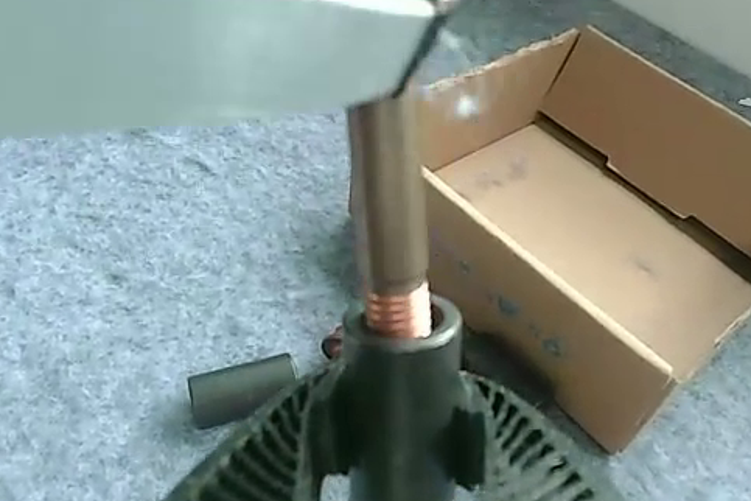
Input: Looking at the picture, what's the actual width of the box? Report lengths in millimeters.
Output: 163
